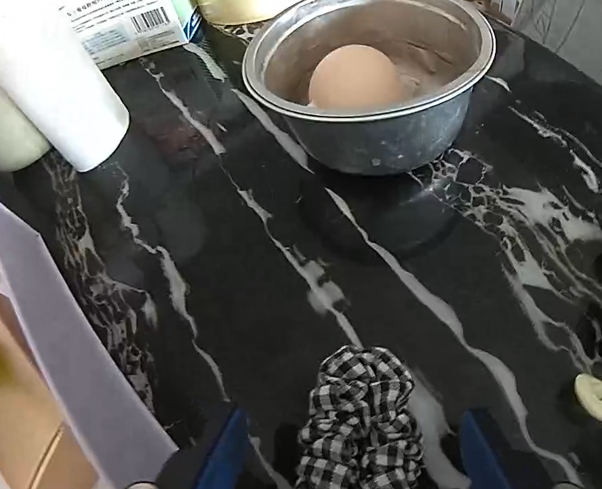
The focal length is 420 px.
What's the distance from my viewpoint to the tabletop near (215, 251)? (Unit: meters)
About 0.179 m
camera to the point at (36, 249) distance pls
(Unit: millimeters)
About 186 mm
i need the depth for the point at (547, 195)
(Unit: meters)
About 0.159 m
